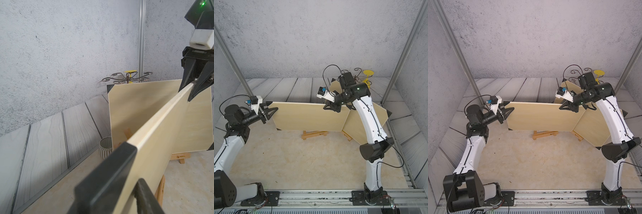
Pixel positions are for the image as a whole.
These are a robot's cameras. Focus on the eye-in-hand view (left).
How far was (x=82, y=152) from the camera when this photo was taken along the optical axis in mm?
596

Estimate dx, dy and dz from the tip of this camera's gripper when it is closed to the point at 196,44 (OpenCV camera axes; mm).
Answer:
(157, -161, 122)

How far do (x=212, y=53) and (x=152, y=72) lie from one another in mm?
643

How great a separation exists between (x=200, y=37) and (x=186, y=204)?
444 mm

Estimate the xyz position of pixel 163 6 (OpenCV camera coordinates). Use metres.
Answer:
(0.331, -0.540, 0.707)

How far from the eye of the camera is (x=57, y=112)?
1.620ft

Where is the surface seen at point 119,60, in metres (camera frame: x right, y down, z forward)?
(0.076, -0.264, 0.741)

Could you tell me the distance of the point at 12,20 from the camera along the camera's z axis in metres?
0.350

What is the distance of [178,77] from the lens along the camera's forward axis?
0.766 metres

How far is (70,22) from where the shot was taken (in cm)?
48.4

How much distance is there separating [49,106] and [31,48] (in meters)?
0.187

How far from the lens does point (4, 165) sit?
0.361 meters

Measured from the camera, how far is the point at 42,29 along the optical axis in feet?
1.366

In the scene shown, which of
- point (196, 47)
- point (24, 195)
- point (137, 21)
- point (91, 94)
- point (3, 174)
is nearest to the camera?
point (196, 47)

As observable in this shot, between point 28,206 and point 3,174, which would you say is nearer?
point 3,174

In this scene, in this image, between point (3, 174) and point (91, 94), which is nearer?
point (3, 174)

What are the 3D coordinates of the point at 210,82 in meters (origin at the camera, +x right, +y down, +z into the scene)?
(0.225, -0.049, 0.252)

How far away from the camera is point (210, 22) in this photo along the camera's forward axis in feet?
0.598

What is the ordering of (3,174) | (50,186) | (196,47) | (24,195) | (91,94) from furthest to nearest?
1. (91,94)
2. (50,186)
3. (24,195)
4. (3,174)
5. (196,47)

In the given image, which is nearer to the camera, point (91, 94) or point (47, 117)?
point (47, 117)

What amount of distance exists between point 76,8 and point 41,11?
144 millimetres

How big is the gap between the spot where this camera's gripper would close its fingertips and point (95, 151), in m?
0.561

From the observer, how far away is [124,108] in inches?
18.55

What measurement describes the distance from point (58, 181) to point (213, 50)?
62.4cm

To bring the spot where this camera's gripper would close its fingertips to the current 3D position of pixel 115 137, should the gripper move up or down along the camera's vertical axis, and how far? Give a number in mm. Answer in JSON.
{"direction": "down", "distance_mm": 60}

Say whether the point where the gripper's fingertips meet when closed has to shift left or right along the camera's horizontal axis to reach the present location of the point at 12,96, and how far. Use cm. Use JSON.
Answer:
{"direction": "left", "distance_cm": 28.5}

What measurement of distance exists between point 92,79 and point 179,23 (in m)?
0.582
